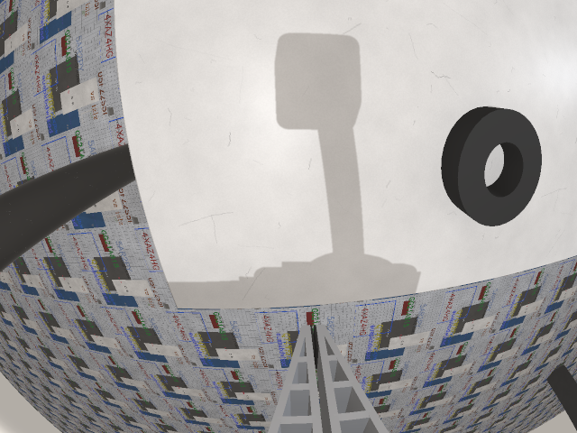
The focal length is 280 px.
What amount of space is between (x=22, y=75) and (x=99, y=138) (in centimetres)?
53.0

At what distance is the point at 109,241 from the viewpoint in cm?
87.3

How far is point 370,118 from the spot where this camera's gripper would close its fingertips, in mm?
112

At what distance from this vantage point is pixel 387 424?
4.557 ft

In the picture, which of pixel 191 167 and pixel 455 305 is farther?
pixel 455 305

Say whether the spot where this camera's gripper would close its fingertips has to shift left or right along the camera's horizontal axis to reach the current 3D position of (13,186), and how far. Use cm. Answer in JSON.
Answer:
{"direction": "left", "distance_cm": 123.3}

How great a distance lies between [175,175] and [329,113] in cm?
9.0

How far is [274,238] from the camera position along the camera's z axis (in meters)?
0.160

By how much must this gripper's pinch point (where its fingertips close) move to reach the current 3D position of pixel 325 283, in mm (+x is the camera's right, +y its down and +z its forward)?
(12, -14, 49)

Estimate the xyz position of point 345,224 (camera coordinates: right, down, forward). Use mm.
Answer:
(33, 4, 155)

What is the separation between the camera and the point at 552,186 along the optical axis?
0.140 m

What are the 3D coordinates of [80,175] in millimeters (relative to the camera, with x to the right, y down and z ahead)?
(-346, -68, 366)

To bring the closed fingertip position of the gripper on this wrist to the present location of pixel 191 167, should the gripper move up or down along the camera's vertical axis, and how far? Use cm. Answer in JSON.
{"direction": "up", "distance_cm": 8.4}

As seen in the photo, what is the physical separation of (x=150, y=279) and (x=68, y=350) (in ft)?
3.602

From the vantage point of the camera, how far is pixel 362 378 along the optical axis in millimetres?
1141

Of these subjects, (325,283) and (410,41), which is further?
(325,283)

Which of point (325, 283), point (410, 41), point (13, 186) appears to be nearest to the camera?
point (410, 41)

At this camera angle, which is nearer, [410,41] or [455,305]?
[410,41]

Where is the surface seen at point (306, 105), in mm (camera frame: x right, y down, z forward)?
(9, -56, 130)

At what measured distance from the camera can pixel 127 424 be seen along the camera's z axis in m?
1.608

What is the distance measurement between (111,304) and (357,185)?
1250 millimetres

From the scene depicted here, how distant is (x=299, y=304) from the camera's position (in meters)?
0.179

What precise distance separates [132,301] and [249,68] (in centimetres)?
114.6

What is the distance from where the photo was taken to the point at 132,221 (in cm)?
83.8

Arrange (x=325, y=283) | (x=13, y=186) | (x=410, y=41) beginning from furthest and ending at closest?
(x=13, y=186)
(x=325, y=283)
(x=410, y=41)

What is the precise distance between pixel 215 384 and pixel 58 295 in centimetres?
92.9

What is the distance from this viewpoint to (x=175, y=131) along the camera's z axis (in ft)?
0.446
